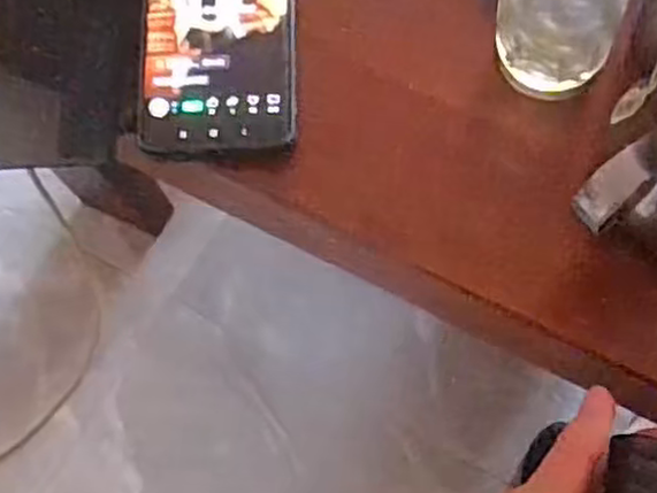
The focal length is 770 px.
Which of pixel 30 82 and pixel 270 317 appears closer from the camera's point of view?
pixel 30 82

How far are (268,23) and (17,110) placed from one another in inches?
5.31

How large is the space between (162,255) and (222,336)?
0.144m

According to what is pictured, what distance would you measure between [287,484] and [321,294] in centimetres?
26.2

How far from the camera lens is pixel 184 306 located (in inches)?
43.36

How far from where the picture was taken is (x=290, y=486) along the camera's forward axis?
1.018 meters

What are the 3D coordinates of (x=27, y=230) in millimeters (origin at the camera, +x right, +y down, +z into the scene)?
(-411, -15, 1151)

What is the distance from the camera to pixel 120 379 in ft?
3.501

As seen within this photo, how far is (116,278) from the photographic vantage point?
112.0 cm

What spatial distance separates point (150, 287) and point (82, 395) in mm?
170

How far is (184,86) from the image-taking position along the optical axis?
0.403m

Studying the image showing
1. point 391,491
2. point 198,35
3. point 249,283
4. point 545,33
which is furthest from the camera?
point 249,283

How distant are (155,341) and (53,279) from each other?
0.558 feet

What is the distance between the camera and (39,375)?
1.087 metres

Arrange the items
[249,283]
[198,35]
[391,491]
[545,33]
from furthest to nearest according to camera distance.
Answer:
[249,283] → [391,491] → [198,35] → [545,33]

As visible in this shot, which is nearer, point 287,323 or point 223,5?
point 223,5

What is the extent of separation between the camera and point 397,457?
100.9cm

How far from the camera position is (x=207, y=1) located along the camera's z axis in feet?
1.376

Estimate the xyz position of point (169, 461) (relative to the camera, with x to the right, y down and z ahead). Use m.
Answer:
(-0.206, 0.285, 1.028)

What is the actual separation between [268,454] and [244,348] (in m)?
0.148

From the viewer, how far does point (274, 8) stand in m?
0.415

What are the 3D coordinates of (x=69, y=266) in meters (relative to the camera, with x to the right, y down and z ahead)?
(-0.352, 0.033, 1.133)

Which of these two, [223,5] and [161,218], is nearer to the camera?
[223,5]
